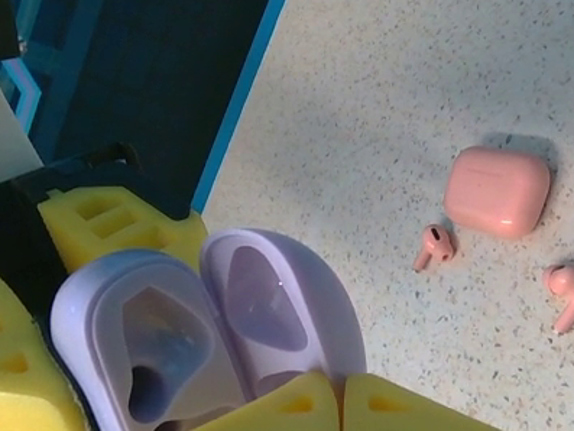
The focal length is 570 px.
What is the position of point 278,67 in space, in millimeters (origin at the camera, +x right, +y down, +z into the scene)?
(-9, -156, 595)

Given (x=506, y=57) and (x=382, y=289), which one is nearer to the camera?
(x=506, y=57)

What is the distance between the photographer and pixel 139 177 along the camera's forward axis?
0.154 metres

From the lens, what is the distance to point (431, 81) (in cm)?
37.0

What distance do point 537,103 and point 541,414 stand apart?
156 millimetres

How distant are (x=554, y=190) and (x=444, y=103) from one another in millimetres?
109

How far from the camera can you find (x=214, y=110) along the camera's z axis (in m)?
0.727

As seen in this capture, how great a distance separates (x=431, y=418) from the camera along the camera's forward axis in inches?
2.91

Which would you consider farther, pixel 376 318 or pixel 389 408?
pixel 376 318

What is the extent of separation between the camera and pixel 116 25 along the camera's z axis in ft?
2.127

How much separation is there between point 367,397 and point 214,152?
669 mm

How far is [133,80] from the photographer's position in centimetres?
67.8

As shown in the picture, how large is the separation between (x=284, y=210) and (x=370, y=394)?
427 mm

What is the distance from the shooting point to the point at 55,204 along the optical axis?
5.60 inches

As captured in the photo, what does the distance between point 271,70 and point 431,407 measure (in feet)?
1.846

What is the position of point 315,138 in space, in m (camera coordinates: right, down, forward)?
(0.026, -0.067, 0.490)

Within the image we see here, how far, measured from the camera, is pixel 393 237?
36.6 centimetres

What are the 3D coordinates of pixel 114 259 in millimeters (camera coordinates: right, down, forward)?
(-26, 7, 88)

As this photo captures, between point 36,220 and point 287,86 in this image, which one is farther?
point 287,86

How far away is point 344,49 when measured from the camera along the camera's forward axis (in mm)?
480

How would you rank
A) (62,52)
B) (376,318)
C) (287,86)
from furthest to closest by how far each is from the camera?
(62,52)
(287,86)
(376,318)

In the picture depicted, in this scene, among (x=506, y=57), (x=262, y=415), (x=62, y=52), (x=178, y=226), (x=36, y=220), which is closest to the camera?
(x=262, y=415)

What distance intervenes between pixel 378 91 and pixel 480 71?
103 mm
